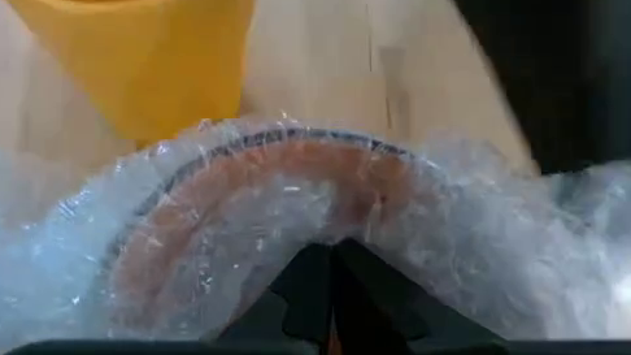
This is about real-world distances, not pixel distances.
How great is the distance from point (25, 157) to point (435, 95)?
0.203 metres

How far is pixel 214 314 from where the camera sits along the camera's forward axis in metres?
0.097

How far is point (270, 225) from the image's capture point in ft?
0.330

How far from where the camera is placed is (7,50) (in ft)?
0.668

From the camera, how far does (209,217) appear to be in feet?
0.329

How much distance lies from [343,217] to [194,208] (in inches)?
1.42

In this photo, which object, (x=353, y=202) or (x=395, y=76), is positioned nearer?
(x=353, y=202)

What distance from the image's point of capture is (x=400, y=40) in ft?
0.798

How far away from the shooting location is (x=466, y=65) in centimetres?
24.3

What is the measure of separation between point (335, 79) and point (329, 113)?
2.2 cm

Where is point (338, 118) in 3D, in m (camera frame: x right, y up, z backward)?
(0.011, 0.030, -0.215)

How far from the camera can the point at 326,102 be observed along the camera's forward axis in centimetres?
21.9

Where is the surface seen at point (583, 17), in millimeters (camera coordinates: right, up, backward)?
(49, 29, -78)

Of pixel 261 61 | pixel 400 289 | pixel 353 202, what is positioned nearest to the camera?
pixel 400 289

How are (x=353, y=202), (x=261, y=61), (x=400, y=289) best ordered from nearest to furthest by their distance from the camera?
(x=400, y=289)
(x=353, y=202)
(x=261, y=61)

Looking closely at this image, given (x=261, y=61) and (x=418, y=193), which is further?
(x=261, y=61)

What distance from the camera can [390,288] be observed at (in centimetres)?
7.5

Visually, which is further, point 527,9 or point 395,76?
point 395,76

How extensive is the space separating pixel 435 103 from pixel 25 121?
203mm

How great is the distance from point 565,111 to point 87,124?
0.191m

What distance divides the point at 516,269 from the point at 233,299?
65 millimetres

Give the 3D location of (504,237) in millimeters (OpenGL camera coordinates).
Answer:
(43, -14, -97)

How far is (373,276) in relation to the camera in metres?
0.079
